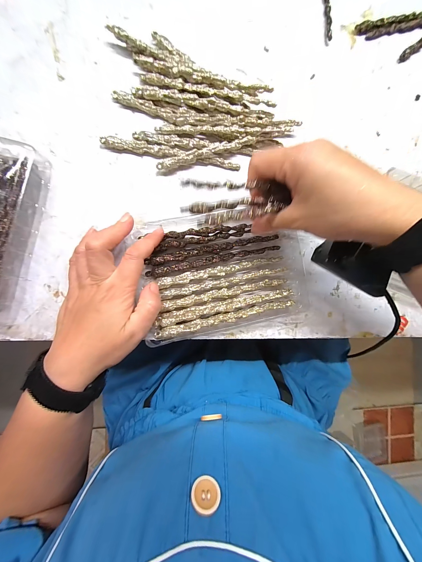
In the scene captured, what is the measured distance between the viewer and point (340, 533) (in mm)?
128

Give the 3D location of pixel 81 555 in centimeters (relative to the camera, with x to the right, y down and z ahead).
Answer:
(-7.8, 16.5, 12.7)

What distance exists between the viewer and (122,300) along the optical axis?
194 mm

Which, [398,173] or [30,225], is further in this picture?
[398,173]

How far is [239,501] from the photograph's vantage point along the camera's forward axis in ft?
0.471

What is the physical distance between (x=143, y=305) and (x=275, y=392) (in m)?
0.232

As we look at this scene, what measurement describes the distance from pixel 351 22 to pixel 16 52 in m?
0.412

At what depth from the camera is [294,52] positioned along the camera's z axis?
0.269 m

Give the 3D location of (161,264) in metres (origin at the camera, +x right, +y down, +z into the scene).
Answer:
(-0.054, -0.018, 0.231)

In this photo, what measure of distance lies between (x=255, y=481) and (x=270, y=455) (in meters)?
0.021

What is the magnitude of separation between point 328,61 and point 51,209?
388 mm

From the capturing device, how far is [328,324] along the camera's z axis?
0.267 metres

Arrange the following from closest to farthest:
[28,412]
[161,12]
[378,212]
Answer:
[378,212]
[28,412]
[161,12]

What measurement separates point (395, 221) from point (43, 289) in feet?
1.031

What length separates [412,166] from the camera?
11.37 inches

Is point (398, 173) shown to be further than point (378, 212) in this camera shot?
Yes

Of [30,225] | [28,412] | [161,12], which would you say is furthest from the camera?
[161,12]

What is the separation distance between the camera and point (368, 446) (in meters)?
1.061

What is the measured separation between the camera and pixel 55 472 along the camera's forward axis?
20.0 cm

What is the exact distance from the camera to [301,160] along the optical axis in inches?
5.92

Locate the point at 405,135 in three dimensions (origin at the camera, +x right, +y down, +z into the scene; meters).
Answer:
(0.265, -0.200, 0.289)

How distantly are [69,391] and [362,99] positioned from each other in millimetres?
483

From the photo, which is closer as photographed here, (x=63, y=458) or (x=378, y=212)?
(x=378, y=212)
